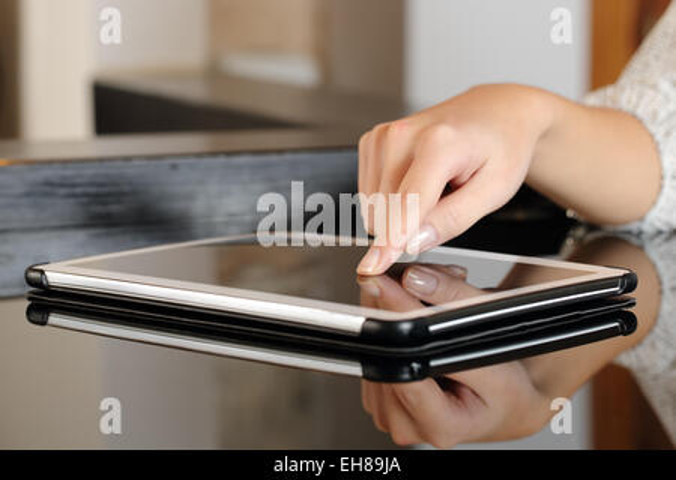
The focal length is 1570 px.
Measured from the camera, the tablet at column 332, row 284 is 73.9 cm away.
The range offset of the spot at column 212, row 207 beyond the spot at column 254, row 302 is 39.0 cm.
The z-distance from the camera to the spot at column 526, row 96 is 95.2 cm.
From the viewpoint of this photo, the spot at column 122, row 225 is 104.9 cm away.
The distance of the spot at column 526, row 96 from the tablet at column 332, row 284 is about 26.7 cm.
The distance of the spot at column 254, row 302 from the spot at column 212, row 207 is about 39.7 cm.
